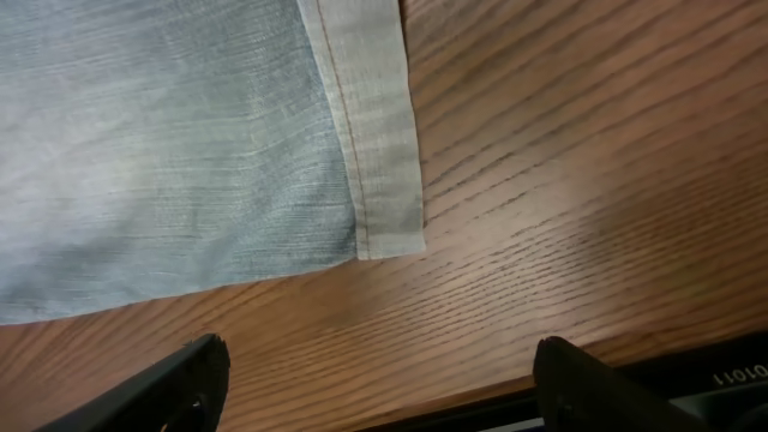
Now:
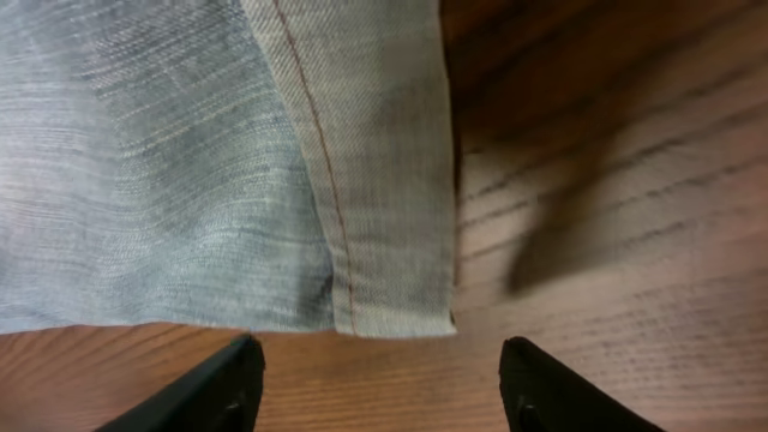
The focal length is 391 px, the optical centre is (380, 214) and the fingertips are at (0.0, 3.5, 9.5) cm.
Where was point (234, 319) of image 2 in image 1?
[285, 269]
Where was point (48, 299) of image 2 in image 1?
[144, 273]
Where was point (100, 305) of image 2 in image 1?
[188, 270]
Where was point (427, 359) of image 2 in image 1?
[405, 296]
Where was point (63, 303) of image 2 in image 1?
[155, 275]
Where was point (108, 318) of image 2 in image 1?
[186, 285]
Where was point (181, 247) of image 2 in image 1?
[255, 220]
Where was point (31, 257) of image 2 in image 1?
[148, 236]
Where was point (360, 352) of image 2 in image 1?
[361, 298]
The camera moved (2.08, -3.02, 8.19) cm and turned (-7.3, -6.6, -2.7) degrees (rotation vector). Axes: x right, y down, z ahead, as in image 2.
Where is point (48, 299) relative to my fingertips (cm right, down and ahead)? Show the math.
In image 1: (144, 273)
Lens distortion: small
Without the rotation = (144, 273) rotated by (7.3, 6.6, 2.7) degrees = (202, 211)
Shift in x = 202 - 48 = 154 px
Pixels from centre = 202 - 380 = -178 px
Depth = (focal length * move right - pixels from centre * move ahead) / shift = (391 * 2.08 - (-178) * 8.19) / 154 = (813.28 - (-1457.82)) / 154 = 2271.1 / 154 = 14.7 cm
Right of the camera: about -12.7 cm
Down from the camera: about 3.2 cm
From the fingertips = (right, down, depth) - fingertips = (-12.7, 3.2, 14.7) - (0.0, 3.5, 9.5) = (-12.7, -0.3, 5.2) cm
Between the fingers? no
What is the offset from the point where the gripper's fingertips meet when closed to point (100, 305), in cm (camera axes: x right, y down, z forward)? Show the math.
In image 1: (188, 270)
Lens distortion: small
Without the rotation = (188, 270) rotated by (7.3, 6.6, 2.7) degrees = (241, 211)
Shift in x = 241 - 100 = 141 px
Pixels from centre = 241 - 380 = -139 px
Depth = (focal length * move right - pixels from centre * move ahead) / shift = (391 * 2.08 - (-139) * 8.19) / 141 = (813.28 - (-1138.41)) / 141 = 1951.69 / 141 = 13.8 cm
Right of the camera = (x - centre x) * depth / focal length = (100 - 380) * 13.8 / 391 = -9.9 cm
Down from the camera = (y - centre y) * depth / focal length = (305 - 214) * 13.8 / 391 = 3.2 cm
From the fingertips = (right, down, depth) - fingertips = (-9.9, 3.2, 13.8) - (0.0, 3.5, 9.5) = (-9.9, -0.3, 4.3) cm
Between the fingers? no
